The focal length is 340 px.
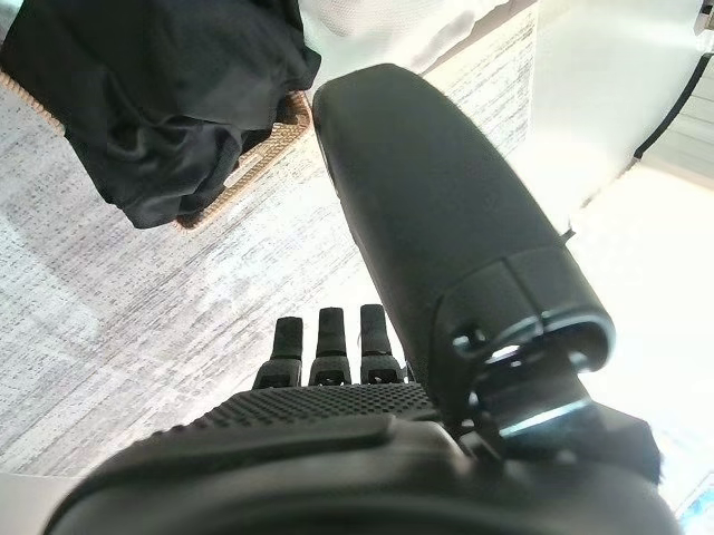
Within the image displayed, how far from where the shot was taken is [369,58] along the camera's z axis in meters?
0.493

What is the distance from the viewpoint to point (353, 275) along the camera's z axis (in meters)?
1.495

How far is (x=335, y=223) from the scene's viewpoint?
1.247m

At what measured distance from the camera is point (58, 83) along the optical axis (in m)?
0.378

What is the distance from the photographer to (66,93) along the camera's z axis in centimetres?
38.2

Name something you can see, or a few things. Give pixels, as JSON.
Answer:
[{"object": "black garment", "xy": [146, 100]}, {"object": "basket", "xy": [240, 167]}]
